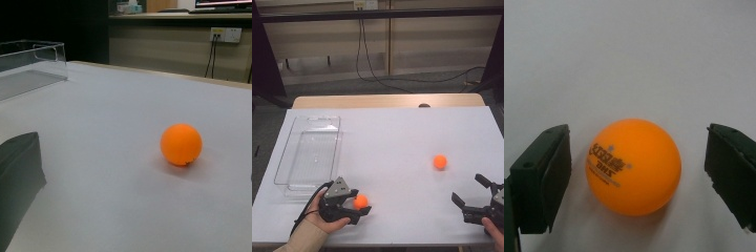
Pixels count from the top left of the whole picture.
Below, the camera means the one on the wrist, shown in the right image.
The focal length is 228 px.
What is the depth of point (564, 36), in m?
0.17
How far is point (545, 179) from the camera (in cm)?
6.8
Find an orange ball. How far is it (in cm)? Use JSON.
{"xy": [633, 166], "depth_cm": 7.9}
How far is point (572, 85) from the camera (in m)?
0.14
